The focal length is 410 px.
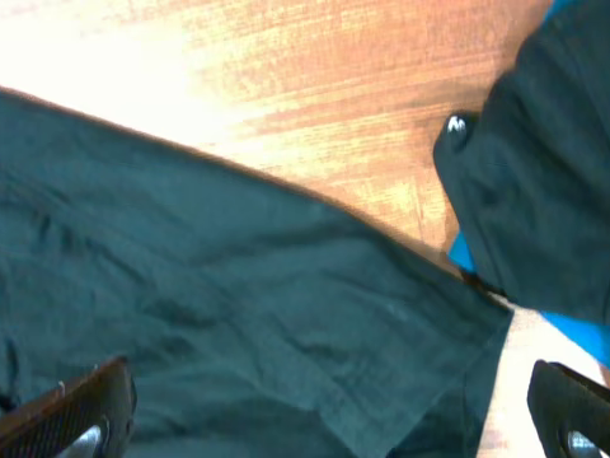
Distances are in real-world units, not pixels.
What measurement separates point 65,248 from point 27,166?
6.6cm

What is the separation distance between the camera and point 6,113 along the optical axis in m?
0.314

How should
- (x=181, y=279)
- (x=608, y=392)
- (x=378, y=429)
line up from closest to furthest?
(x=608, y=392), (x=378, y=429), (x=181, y=279)

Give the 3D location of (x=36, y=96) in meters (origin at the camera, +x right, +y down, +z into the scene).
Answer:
(-0.193, -0.096, 0.313)

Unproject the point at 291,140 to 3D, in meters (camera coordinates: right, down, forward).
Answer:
(-0.008, -0.061, 0.285)

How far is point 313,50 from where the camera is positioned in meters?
0.277

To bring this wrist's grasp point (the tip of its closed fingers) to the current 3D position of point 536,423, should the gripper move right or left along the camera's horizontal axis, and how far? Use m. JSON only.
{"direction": "right", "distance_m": 0.045}

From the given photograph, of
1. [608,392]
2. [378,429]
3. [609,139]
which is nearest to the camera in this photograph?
[608,392]

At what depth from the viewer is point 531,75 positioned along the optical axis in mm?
240

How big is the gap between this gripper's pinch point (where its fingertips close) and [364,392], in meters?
0.204

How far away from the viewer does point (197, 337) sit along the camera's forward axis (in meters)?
0.304

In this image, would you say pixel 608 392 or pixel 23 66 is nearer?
pixel 608 392

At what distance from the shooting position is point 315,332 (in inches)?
11.27

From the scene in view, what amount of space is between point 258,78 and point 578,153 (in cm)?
21.1

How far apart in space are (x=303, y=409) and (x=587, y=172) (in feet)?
0.799

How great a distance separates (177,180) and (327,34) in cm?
14.3

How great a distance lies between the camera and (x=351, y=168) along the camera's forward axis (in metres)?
0.279

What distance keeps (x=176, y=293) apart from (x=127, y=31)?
0.187 m

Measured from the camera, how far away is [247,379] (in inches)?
11.85

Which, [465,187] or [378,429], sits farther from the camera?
[378,429]

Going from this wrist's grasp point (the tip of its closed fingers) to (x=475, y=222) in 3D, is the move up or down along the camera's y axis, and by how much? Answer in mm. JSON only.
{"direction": "up", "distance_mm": 39}

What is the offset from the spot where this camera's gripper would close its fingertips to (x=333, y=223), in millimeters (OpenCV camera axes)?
(12, -38, 185)

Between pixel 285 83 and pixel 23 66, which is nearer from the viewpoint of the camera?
pixel 285 83

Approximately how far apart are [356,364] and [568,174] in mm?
182

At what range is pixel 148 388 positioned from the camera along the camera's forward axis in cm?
31.3

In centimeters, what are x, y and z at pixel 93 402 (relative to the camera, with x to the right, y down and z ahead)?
(-4.0, 3.3, 8.2)

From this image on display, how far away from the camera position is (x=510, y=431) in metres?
0.275
